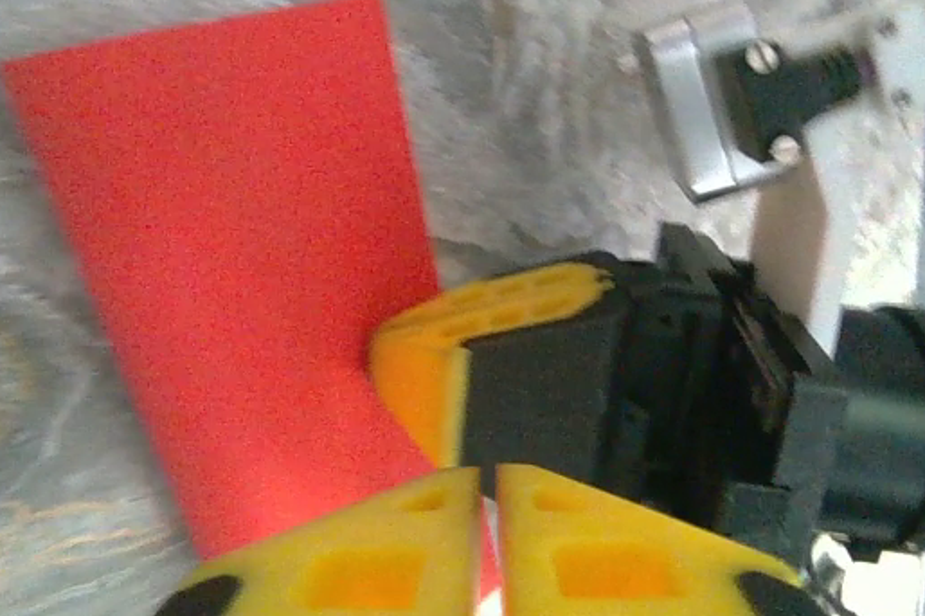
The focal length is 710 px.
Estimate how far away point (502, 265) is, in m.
0.222
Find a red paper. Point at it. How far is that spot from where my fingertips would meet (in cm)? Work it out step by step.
Where the fingertips would meet: at (484, 504), depth ~ 9.3 cm
Red paper: at (227, 166), depth ~ 15.4 cm
Forward = object depth - fingertip depth = 15.4 - 9.3 = 6.1 cm
Right of the fingertips ~ -5.5 cm
Down from the fingertips ~ -5.1 cm
Distance = sqrt(forward**2 + right**2 + down**2) = sqrt(6.1**2 + (-5.5)**2 + (-5.1)**2) = 9.7 cm
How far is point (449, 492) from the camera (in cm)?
8.1
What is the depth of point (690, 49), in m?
0.144
